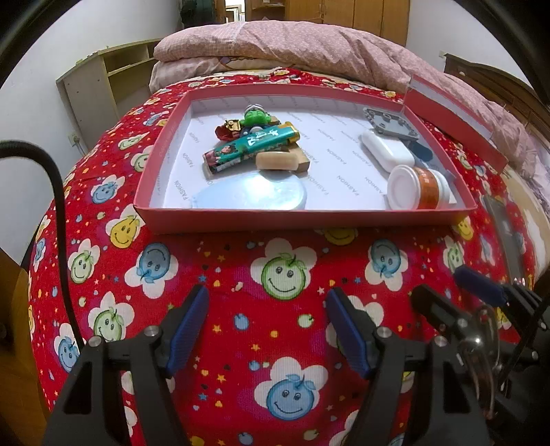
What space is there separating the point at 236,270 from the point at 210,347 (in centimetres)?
4.9

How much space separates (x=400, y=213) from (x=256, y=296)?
10.5cm

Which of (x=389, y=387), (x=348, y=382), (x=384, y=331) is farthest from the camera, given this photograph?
(x=348, y=382)

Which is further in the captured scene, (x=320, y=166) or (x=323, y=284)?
(x=320, y=166)

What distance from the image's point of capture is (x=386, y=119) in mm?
179

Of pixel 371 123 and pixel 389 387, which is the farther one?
pixel 371 123

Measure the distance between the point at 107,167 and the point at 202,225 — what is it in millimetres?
158

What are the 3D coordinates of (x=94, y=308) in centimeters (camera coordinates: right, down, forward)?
(-12.4, 5.3, 10.7)

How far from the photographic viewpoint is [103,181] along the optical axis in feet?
0.531

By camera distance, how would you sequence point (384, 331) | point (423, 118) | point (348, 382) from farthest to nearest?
point (423, 118)
point (348, 382)
point (384, 331)

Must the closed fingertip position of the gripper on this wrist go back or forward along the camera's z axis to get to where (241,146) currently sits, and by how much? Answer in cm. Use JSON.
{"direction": "forward", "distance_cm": 2.5}

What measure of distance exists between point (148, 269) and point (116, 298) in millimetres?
34

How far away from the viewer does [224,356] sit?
10.2 centimetres

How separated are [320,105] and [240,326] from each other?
0.805 ft

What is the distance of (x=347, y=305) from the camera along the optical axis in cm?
9.3

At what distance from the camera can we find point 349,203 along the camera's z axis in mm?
151

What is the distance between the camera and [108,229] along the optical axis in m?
0.137

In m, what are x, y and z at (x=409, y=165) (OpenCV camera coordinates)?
(0.134, -0.065, 0.156)

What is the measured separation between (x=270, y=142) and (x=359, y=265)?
4.44 inches

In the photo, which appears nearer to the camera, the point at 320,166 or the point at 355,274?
the point at 355,274

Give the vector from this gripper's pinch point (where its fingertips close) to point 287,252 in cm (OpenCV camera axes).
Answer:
(1.4, -2.3, 0.2)

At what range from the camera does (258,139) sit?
15.6 centimetres

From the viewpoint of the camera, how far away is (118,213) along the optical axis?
14.4 centimetres

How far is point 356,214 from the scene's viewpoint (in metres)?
0.115

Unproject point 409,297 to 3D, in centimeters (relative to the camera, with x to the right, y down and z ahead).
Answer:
(10.0, 4.4, 11.7)

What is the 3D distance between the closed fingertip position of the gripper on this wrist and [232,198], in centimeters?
6.2

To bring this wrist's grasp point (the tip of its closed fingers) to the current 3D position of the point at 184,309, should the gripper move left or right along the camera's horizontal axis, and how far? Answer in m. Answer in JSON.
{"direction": "left", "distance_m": 0.037}
